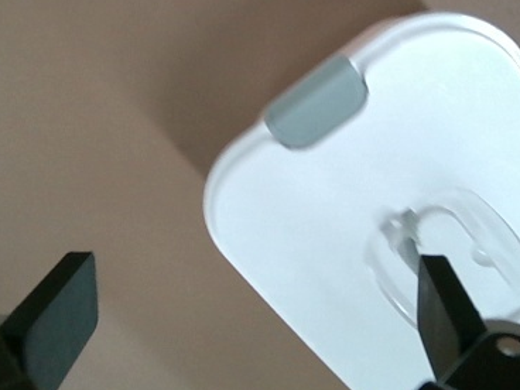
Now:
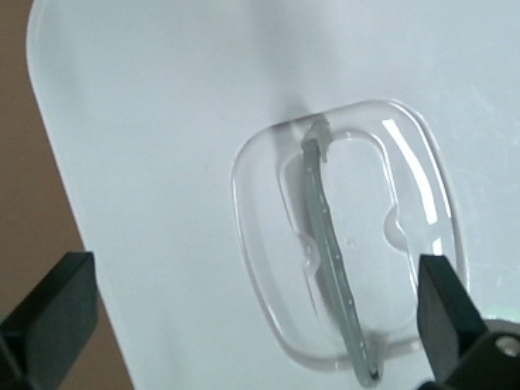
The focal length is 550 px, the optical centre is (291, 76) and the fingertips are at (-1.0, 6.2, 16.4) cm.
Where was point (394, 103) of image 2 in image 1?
[452, 187]
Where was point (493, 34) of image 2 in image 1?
[500, 125]
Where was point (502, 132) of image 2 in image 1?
out of view
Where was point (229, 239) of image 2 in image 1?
[374, 294]
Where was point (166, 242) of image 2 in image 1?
[339, 311]
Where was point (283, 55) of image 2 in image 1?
[369, 187]
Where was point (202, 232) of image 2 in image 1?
[359, 298]
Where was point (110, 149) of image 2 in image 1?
[286, 274]
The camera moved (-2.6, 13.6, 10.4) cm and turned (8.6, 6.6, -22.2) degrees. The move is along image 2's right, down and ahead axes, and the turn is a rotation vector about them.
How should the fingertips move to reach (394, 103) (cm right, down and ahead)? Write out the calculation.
Match in image 1: (452, 187)
Lens distortion: small
Corrected for the turn = (452, 187) rotated by (-8.6, -6.6, 22.2) degrees = (322, 314)
Disparity in y = 314 - 103 = 211 px
Pixels from centre = 314 - 76 = 238 px
Depth = (focal length · move down - pixels from centre · move ahead) / disparity = (550 · 13.6 - 238 · 10.4) / 211 = (7480 - 2475.2) / 211 = 5004.8 / 211 = 23.7 cm
Right of the camera = (x - centre x) · depth / focal length = (394 - 291) · 23.7 / 550 = 4.4 cm
Down from the camera = (y - centre y) · depth / focal length = (103 - 76) · 23.7 / 550 = 1.2 cm
Offset = (right, down, depth) - fingertips = (4.4, 1.2, 23.7) - (-1.0, 6.2, 16.4) = (5.4, -5.0, 7.3) cm
Would the fingertips close on that exact spot? no
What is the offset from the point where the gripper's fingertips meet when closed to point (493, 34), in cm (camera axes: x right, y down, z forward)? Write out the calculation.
Match in image 1: (500, 125)
Lens distortion: small
Corrected for the turn = (500, 125) rotated by (-8.6, -6.6, 22.2) degrees = (388, 269)
Disparity in y = 269 - 34 = 235 px
Pixels from centre = 269 - 76 = 193 px
Depth = (focal length · move down - pixels from centre · move ahead) / disparity = (550 · 13.6 - 193 · 10.4) / 235 = (7480 - 2007.2) / 235 = 5472.8 / 235 = 23.3 cm
Right of the camera = (x - centre x) · depth / focal length = (493 - 291) · 23.3 / 550 = 8.6 cm
Down from the camera = (y - centre y) · depth / focal length = (34 - 76) · 23.3 / 550 = -1.8 cm
Offset = (right, down, depth) - fingertips = (8.6, -1.8, 23.3) - (-1.0, 6.2, 16.4) = (9.6, -8.0, 6.9) cm
Would the fingertips close on that exact spot? no
